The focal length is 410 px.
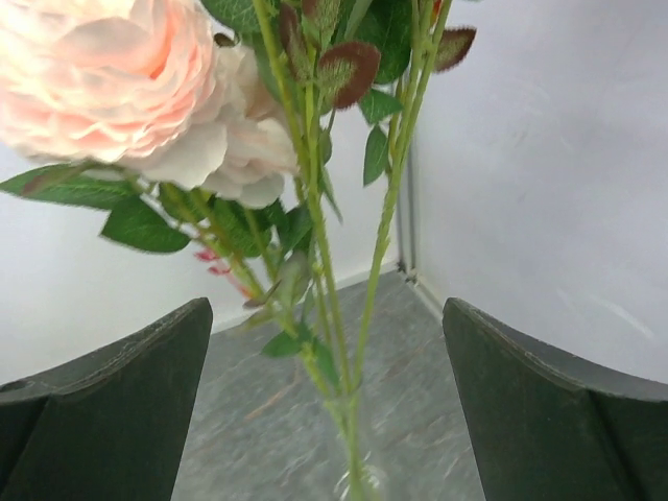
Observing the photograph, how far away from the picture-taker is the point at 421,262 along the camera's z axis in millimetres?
706

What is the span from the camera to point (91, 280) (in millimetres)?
551

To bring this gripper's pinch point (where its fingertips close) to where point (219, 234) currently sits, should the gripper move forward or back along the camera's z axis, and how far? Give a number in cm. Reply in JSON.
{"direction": "forward", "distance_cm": 4.4}

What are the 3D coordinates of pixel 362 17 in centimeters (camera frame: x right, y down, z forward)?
(1.3, -10.1, 17.4)

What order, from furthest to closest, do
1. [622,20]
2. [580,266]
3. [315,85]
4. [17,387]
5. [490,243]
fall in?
[490,243], [580,266], [622,20], [315,85], [17,387]

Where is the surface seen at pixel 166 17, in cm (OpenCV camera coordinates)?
(-4.5, -6.4, 11.0)

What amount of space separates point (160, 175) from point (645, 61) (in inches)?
12.23

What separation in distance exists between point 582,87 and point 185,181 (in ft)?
1.05

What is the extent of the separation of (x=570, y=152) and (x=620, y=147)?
0.04 metres

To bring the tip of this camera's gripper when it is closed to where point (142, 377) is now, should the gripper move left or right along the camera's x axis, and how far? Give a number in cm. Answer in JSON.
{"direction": "left", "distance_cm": 4.3}

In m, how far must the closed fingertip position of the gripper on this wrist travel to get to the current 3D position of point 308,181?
0.06

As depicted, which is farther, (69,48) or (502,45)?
(502,45)

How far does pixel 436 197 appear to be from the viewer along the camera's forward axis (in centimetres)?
58.4

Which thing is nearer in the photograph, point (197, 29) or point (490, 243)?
point (197, 29)

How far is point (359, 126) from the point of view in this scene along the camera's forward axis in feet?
1.88

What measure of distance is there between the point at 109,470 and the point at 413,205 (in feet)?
1.97

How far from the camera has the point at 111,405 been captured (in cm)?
8.2

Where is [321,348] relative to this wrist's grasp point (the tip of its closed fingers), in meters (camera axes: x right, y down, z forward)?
(-0.004, 0.037, 0.095)

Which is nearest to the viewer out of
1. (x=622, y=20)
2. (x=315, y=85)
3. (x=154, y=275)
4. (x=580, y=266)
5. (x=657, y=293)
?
(x=315, y=85)

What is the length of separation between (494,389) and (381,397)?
1.380 feet

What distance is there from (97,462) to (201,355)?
0.205 feet

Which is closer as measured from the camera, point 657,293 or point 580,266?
point 657,293

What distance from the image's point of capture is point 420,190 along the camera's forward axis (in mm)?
625

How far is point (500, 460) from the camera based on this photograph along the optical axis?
10.1 centimetres

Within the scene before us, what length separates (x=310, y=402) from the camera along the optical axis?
50.8cm

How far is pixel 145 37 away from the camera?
11.0 centimetres

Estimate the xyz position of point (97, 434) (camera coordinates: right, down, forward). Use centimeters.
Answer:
(-4.5, 3.5, 7.7)
